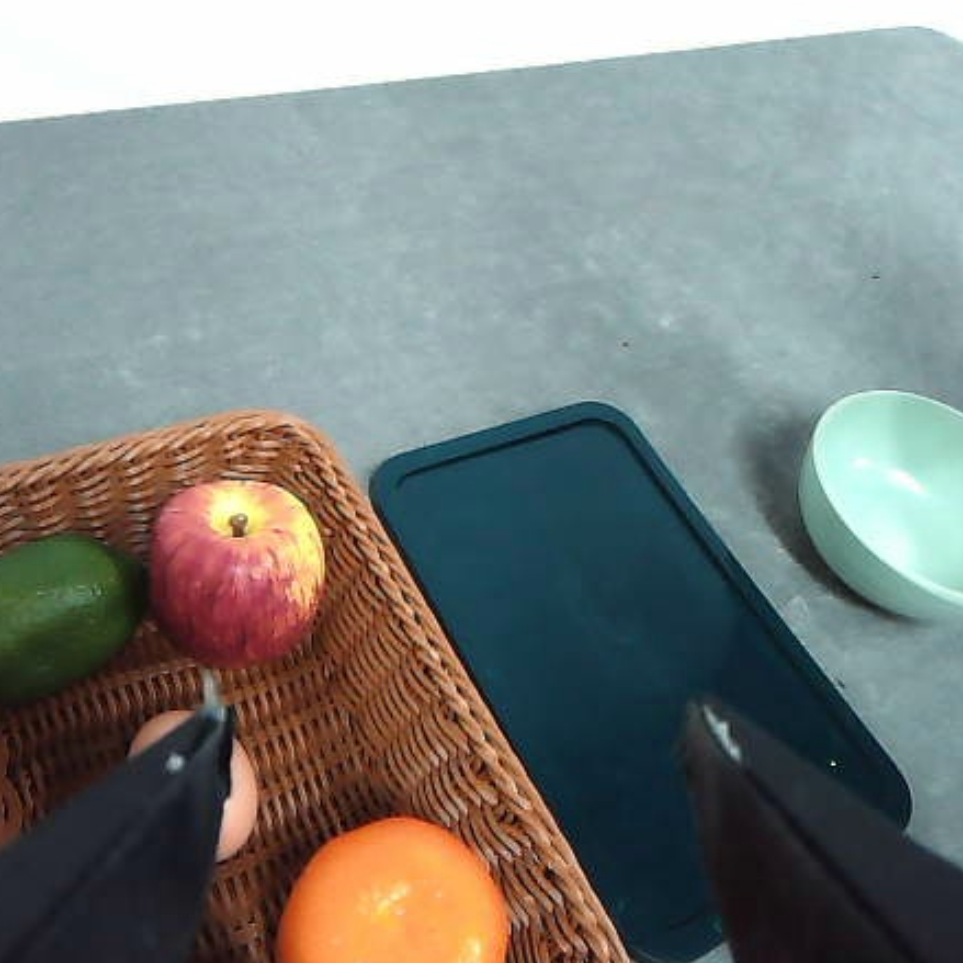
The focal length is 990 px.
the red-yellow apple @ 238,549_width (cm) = 6.7
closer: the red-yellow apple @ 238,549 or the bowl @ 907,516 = red-yellow apple
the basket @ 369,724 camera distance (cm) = 41.9
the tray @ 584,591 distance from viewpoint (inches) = 19.8
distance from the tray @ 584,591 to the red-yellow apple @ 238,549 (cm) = 19.1
